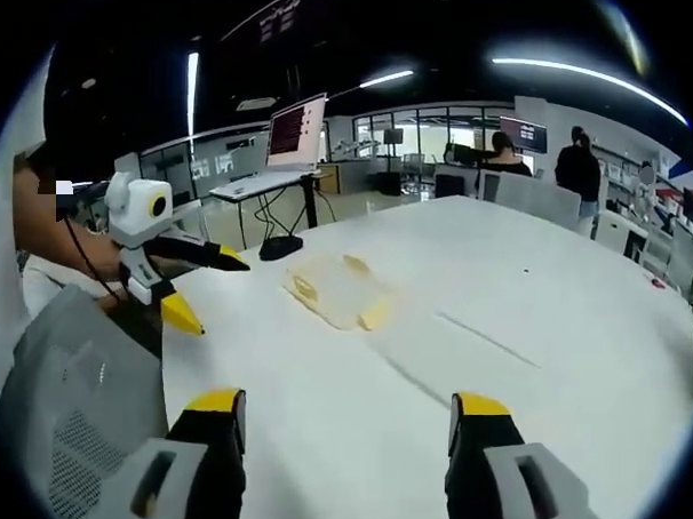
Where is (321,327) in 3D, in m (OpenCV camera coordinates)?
(-0.031, 0.085, 0.290)

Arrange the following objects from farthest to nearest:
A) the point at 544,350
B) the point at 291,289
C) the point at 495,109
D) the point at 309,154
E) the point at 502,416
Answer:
the point at 495,109, the point at 309,154, the point at 291,289, the point at 544,350, the point at 502,416

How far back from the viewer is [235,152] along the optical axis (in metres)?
4.726

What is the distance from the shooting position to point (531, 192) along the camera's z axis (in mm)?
867

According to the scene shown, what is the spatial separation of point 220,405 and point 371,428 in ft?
0.467

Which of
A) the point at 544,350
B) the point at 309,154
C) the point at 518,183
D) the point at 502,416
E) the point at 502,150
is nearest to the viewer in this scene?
the point at 502,416

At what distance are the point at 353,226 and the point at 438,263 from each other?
0.899ft

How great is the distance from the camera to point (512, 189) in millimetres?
937

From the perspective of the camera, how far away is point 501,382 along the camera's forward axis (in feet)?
0.602

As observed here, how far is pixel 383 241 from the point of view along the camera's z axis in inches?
20.90

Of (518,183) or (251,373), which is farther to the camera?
(518,183)

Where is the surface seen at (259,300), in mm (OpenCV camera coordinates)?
(-136, 62, 353)

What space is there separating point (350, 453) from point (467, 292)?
11.12 inches

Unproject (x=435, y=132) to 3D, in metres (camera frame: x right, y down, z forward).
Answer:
(2.083, -3.061, 4.872)

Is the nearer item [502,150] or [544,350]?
[544,350]

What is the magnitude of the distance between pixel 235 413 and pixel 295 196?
4.998m

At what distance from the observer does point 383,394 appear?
0.195 metres

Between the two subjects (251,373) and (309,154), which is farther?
(309,154)

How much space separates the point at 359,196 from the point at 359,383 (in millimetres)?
4742

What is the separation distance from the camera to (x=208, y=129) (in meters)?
4.284

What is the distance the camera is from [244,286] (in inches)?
15.53

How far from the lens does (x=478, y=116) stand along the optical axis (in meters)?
4.190

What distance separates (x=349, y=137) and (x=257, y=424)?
6509 millimetres
